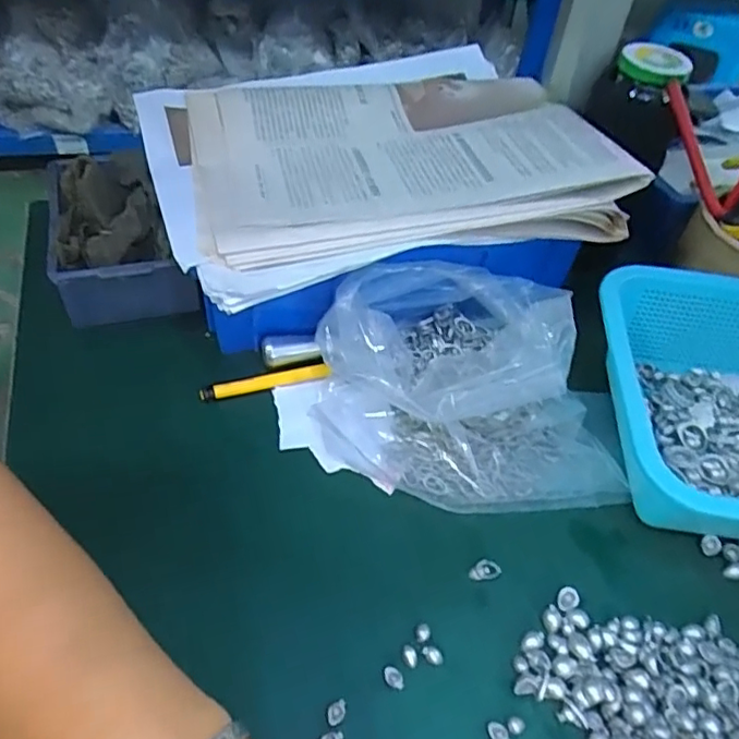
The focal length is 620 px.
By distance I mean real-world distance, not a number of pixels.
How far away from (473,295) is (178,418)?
0.696ft

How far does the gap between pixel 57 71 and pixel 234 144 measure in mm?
2501

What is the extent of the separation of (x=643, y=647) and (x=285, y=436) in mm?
233

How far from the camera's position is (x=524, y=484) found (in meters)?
0.385

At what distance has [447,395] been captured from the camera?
350mm

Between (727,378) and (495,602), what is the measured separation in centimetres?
25.1

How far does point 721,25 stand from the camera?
62.16 inches

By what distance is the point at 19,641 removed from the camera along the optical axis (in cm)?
22.2

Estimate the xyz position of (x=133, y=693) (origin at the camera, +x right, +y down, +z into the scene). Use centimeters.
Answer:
(-8.2, 11.3, 21.6)

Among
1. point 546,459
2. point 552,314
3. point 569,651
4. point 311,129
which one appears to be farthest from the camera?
point 311,129

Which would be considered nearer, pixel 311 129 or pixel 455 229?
pixel 455 229

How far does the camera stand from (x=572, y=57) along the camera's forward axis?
1.469ft

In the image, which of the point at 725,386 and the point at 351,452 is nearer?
the point at 351,452

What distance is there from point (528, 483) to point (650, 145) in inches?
10.69

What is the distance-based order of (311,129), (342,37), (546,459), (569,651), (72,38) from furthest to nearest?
1. (72,38)
2. (342,37)
3. (311,129)
4. (546,459)
5. (569,651)

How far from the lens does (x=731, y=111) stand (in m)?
0.597

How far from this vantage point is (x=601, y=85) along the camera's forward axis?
447mm

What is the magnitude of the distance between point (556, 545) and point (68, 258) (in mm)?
372

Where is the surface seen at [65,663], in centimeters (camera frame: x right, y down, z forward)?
(-10.6, 10.2, 21.6)

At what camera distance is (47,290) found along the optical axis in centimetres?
45.4

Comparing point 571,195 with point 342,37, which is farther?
point 342,37

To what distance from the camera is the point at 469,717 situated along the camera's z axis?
11.74 inches

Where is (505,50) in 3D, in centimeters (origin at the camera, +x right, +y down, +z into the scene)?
(36.9, -86.8, 168.8)
